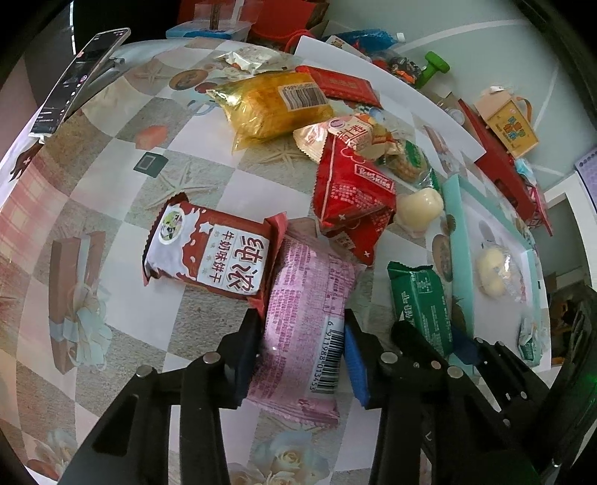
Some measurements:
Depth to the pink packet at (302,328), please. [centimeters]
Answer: roughly 10.0 centimeters
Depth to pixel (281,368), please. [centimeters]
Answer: roughly 9.4 centimeters
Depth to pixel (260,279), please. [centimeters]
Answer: roughly 11.0 centimeters
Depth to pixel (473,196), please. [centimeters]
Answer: roughly 23.5 centimeters
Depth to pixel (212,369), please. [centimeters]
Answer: roughly 7.0 centimeters
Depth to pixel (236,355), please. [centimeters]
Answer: roughly 7.9 centimeters
